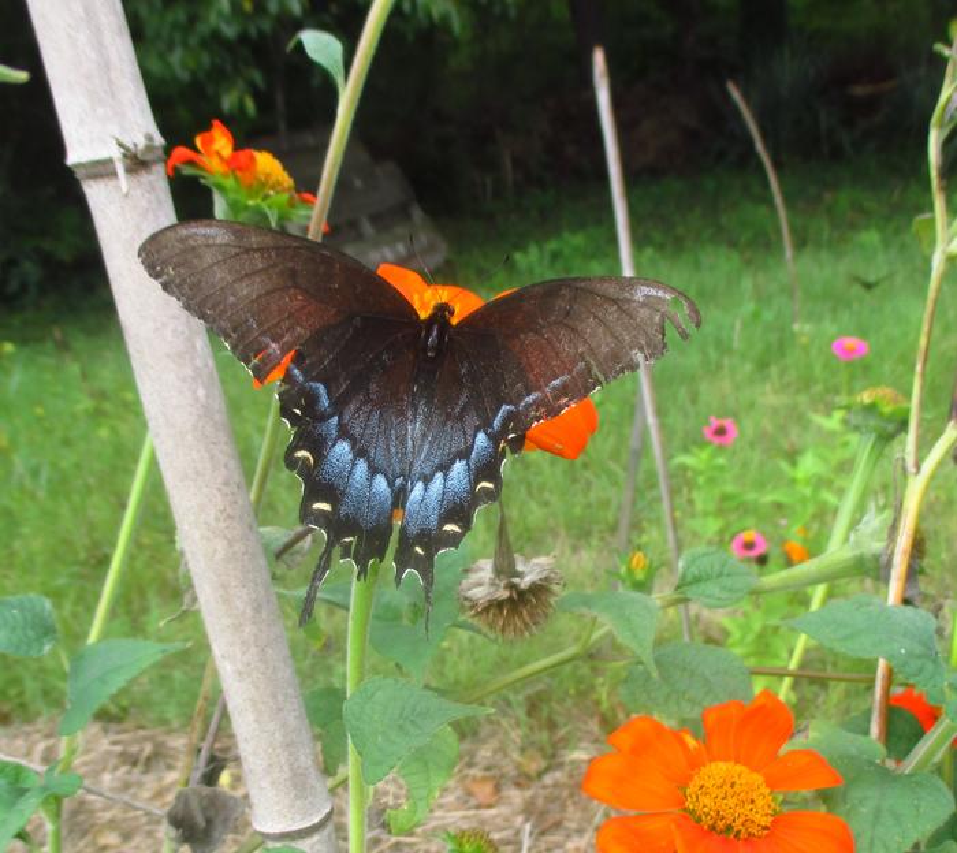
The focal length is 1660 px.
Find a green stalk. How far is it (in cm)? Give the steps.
Pixel: (665, 600)
Edges: (455, 699), (882, 547)
Span in pixels = sqrt((882 - 455)**2 + (699 - 547)**2) = 453 px
True span ~ 10.4 cm
Distance from the camera = focal length * true span / span in pixels = 1660 * 10.4 / 453 = 38.1 cm
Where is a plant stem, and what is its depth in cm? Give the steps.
Pixel: (112, 572)
Edges: (63, 768), (149, 436)
Span in pixels = sqrt((149 - 63)**2 + (768 - 436)**2) = 343 px
True span ~ 8.4 cm
Distance from the camera = focal length * true span / span in pixels = 1660 * 8.4 / 343 = 40.7 cm
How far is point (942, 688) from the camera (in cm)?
33.9
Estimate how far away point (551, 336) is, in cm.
38.3
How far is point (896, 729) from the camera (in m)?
0.39
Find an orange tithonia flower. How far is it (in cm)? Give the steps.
Pixel: (714, 786)
Edges: (583, 783), (840, 783)
Span in pixels = 840 - 583 = 257 px
True span ~ 5.4 cm
Distance from the camera = focal length * true span / span in pixels = 1660 * 5.4 / 257 = 34.9 cm
